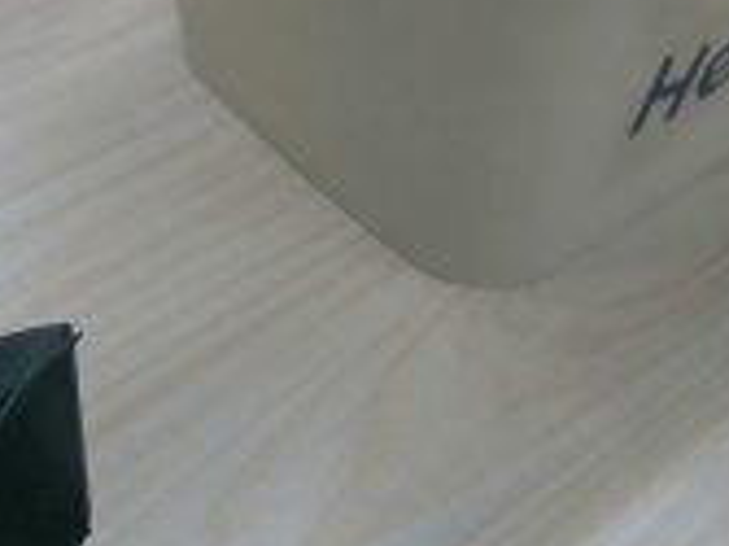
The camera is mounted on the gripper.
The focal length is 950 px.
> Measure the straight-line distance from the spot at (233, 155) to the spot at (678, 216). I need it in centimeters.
12
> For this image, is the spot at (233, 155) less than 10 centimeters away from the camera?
No
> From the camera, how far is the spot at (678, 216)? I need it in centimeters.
25
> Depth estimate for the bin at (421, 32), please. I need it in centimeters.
19
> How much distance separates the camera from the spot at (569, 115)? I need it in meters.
0.19
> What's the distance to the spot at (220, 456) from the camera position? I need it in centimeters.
20
